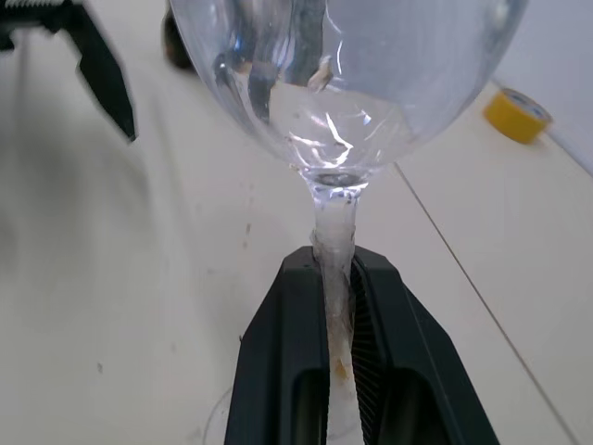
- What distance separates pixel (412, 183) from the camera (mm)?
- ~337 millimeters
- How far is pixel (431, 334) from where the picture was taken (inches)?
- ~2.6 inches
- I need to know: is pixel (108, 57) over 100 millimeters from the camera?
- Yes
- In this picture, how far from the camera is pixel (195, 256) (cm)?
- ~21.1 centimeters
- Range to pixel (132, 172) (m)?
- ~0.237 meters
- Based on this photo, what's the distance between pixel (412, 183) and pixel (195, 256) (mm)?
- ~217 millimeters
